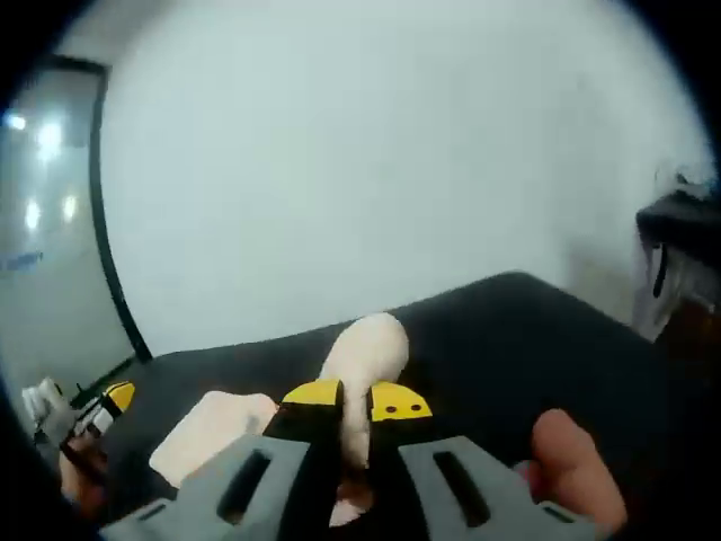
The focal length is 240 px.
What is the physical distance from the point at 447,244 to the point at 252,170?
46.1 cm

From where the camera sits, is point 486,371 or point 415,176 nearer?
point 486,371

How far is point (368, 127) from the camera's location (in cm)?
43.7

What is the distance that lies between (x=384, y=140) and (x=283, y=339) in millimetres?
495

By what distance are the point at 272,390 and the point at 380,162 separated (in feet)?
1.539

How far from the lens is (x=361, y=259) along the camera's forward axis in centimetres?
50.7

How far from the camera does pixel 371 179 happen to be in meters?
0.466

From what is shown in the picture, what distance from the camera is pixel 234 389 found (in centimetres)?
34.2

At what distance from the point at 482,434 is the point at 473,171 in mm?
493

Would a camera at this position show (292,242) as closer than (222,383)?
No

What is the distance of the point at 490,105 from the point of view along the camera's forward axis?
405mm

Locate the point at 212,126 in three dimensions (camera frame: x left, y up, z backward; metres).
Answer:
(0.365, 0.354, -0.425)

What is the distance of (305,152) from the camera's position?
0.451 meters

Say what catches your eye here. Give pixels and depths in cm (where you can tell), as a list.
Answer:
- black table (508,328): 30.1 cm
- peach towel (214,435)

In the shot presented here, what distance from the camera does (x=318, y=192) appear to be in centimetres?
47.3

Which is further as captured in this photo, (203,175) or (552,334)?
(203,175)

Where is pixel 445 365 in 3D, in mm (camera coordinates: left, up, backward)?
(-112, -125, -282)

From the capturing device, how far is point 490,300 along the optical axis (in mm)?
405
